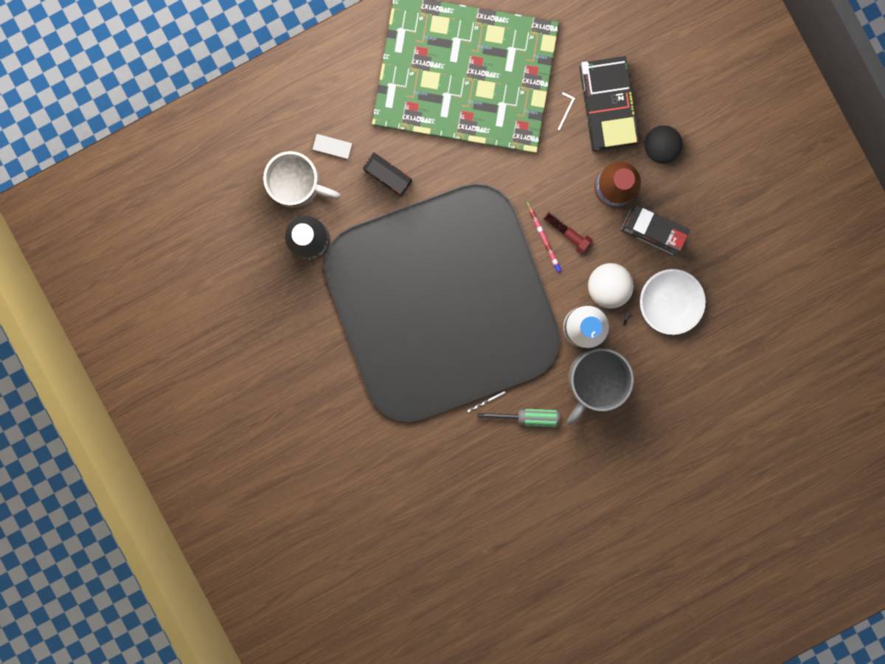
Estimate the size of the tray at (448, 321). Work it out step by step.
Actual size ≈ 30.5 cm
Endpoints: (406, 206), (477, 398)
Apparent size = √((477 − 406)² + (398 − 206)²) = 205 px
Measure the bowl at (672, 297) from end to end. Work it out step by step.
Actual size ≈ 9.5 cm
Endpoints: (672, 269), (672, 333)
Apparent size = 333 − 269 = 64 px
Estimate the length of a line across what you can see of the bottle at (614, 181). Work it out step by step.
Actual size ≈ 5.8 cm
Endpoints: (603, 170), (631, 199)
Apparent size = √((631 − 603)² + (199 − 170)²) = 40 px
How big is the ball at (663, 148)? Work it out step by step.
Actual size ≈ 5.5 cm
Endpoints: (663, 125), (663, 163)
Apparent size = 163 − 125 = 38 px
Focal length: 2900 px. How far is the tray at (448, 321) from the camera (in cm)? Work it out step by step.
Distance = focal length × actual size / apparent size = 2900 × 30.5 / 205 = 431.5 cm
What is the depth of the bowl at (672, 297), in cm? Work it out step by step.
Distance = focal length × actual size / apparent size = 2900 × 9.5 / 64 = 430.5 cm
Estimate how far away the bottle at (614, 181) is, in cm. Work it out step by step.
Distance = focal length × actual size / apparent size = 2900 × 5.8 / 40 = 420.5 cm
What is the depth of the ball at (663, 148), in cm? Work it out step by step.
Distance = focal length × actual size / apparent size = 2900 × 5.5 / 38 = 419.7 cm
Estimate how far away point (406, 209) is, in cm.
431.6
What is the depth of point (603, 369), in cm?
431.5
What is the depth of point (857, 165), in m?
4.319
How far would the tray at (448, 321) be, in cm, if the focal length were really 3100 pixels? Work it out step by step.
Distance = focal length × actual size / apparent size = 3100 × 30.5 / 205 = 461.2 cm
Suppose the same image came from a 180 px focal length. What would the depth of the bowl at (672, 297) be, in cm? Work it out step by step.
Distance = focal length × actual size / apparent size = 180 × 9.5 / 64 = 26.7 cm
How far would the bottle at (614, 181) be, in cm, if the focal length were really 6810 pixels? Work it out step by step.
Distance = focal length × actual size / apparent size = 6810 × 5.8 / 40 = 987.5 cm
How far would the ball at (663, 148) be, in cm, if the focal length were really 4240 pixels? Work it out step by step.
Distance = focal length × actual size / apparent size = 4240 × 5.5 / 38 = 613.7 cm
